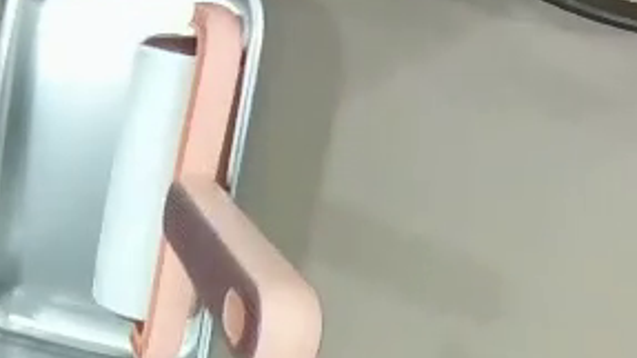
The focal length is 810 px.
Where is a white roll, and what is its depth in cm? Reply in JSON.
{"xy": [163, 74], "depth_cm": 27.2}
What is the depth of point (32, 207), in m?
0.336
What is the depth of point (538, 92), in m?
0.312
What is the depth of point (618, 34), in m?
0.304
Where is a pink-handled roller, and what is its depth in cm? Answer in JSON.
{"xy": [211, 256], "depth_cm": 21.2}
